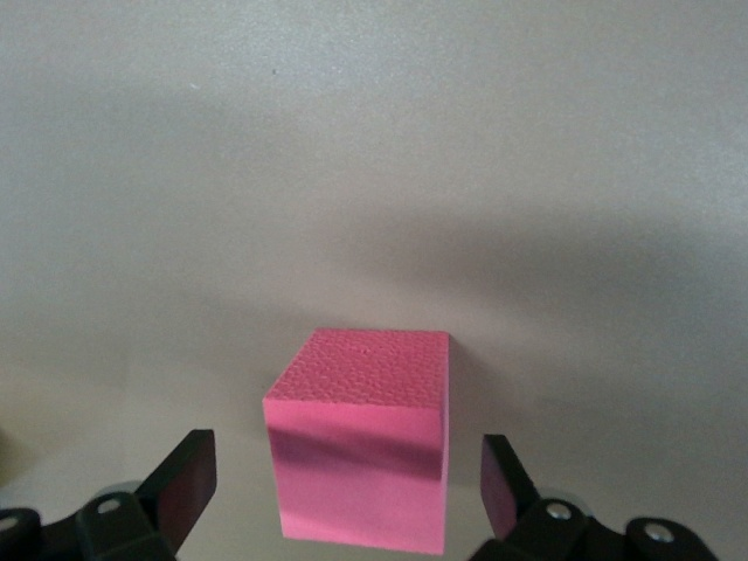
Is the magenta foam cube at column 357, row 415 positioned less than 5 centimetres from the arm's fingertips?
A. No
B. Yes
B.
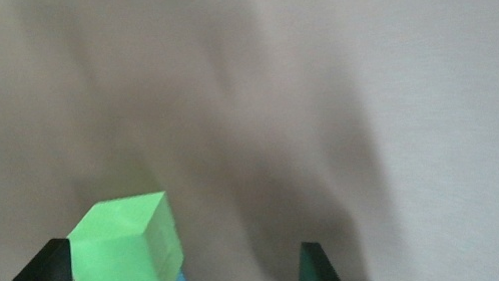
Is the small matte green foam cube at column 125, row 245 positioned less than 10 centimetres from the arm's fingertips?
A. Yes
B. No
A.
